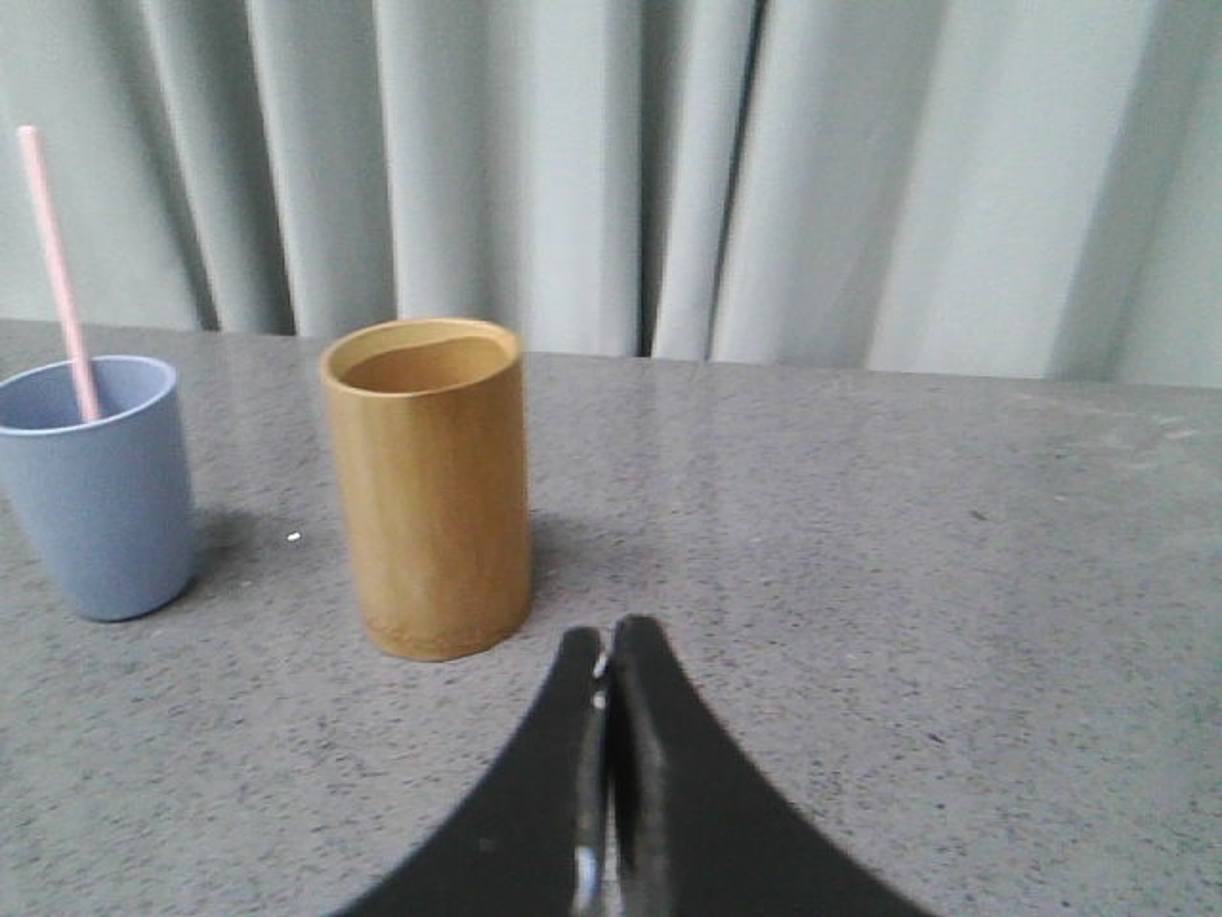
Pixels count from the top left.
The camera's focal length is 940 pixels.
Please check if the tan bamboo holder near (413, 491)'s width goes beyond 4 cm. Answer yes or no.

Yes

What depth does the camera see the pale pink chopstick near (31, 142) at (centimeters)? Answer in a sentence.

In this image, the depth of the pale pink chopstick near (31, 142) is roughly 42.3 cm.

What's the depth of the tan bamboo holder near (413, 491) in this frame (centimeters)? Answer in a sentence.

The z-distance from the camera to the tan bamboo holder near (413, 491) is 36.4 cm.

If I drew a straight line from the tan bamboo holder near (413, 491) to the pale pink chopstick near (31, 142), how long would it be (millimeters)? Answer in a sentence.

The estimated distance from the pale pink chopstick near (31, 142) to the tan bamboo holder near (413, 491) is 244 mm.

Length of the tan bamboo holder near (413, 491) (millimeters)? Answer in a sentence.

The real-world length of the tan bamboo holder near (413, 491) comes to approximately 148 mm.

